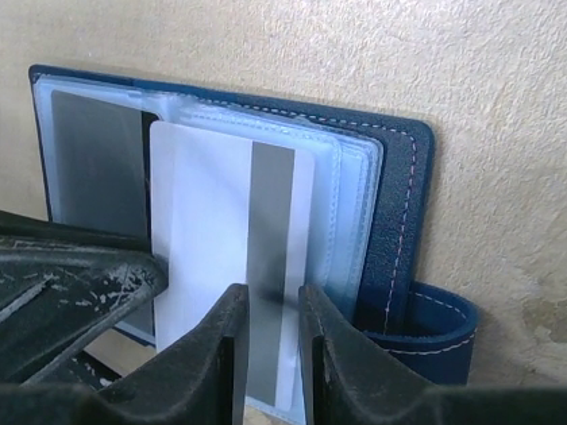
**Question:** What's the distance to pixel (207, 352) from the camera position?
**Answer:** 9.2 centimeters

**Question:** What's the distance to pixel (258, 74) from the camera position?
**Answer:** 15.0 centimeters

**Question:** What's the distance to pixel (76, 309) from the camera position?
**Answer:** 16.1 centimeters

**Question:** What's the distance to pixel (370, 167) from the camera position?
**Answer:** 12.9 centimeters

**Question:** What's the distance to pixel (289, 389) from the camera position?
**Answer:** 16.4 centimeters

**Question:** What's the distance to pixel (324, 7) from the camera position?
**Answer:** 13.3 centimeters

